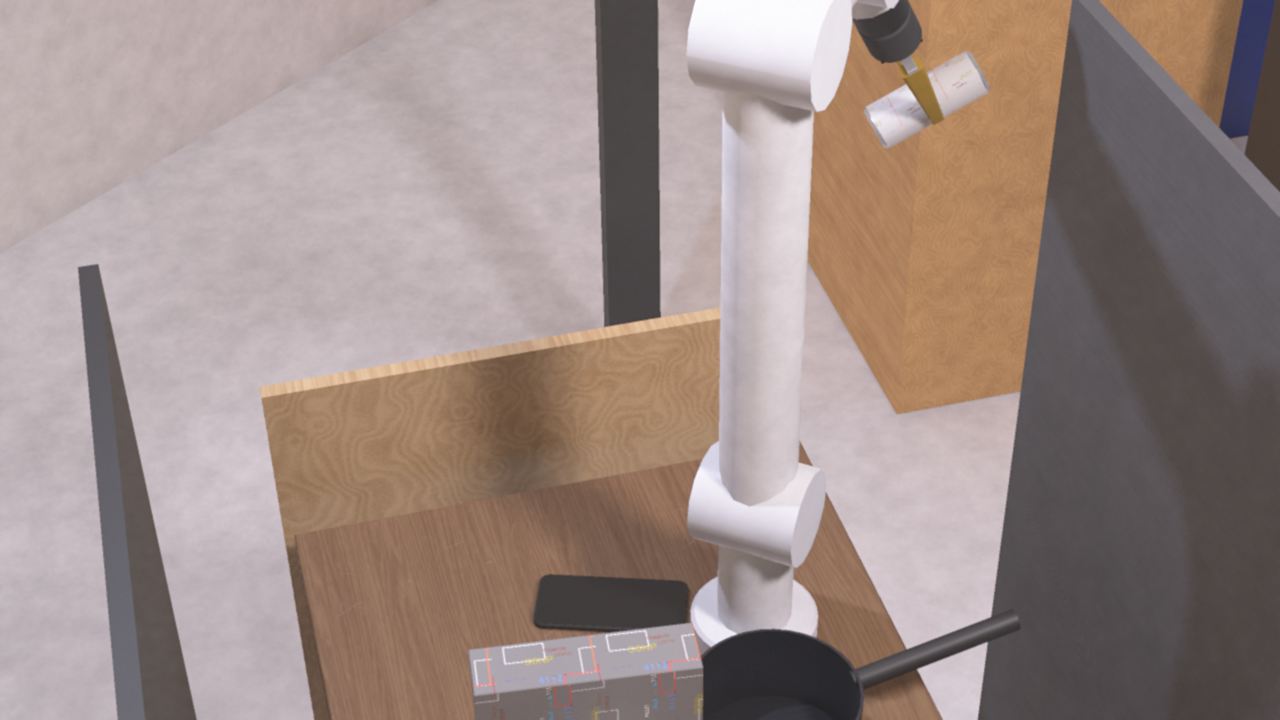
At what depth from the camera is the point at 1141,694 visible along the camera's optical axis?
7.394ft

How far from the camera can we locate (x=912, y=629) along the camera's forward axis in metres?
3.333

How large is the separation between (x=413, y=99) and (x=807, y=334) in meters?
1.238

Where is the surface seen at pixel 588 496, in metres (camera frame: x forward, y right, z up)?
(2.311, -0.058, -0.155)

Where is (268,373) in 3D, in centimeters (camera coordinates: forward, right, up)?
(388.7, -70.8, -2.6)

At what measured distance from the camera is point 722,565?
205.4cm

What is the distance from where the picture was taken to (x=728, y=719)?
2.039 m

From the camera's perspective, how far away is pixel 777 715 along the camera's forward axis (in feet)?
6.701

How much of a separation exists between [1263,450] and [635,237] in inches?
67.09

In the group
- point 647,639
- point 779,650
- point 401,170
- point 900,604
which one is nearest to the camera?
point 647,639

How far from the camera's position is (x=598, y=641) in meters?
1.753

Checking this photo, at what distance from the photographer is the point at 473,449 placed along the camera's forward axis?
2318mm

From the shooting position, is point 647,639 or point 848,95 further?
point 848,95

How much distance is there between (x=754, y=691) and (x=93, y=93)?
2.687 metres

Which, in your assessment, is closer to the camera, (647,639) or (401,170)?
(647,639)

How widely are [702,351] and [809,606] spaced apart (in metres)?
0.350

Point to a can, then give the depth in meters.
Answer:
[948, 91], 2.244 meters

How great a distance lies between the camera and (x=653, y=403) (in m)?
2.348
